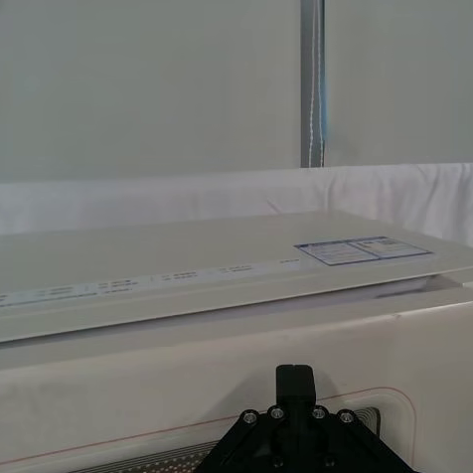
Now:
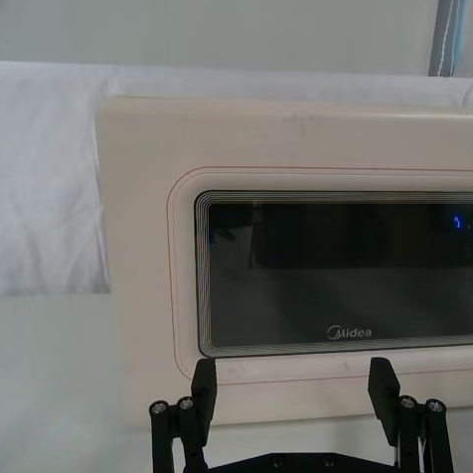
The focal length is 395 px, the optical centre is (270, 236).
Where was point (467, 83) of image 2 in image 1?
[330, 175]
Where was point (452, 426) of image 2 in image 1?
out of view
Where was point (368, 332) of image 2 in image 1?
out of view
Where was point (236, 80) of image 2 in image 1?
[70, 197]
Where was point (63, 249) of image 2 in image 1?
out of view
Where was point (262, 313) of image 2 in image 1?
out of view
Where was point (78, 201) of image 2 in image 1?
out of view
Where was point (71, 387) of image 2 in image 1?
out of view
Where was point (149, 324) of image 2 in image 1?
out of view
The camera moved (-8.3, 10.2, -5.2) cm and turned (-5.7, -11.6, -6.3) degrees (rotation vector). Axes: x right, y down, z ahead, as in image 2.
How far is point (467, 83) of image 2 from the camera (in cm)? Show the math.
Match in image 1: (330, 175)
Lens distortion: small
Corrected for the turn = (330, 175) rotated by (5.7, 11.6, 6.3) degrees = (427, 141)
Disparity in y = 141 - 83 = 58 px
Pixels from centre = 141 - 236 = -95 px
Depth = (focal length · move down - pixels from centre · move ahead) / disparity = (395 · 10.2 - (-95) · (-5.2)) / 58 = (4029 - 494) / 58 = 3535 / 58 = 60.9 cm
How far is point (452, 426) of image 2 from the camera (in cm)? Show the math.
Match in image 1: out of view, so can't triangulate
Depth ≈ 32.1 cm
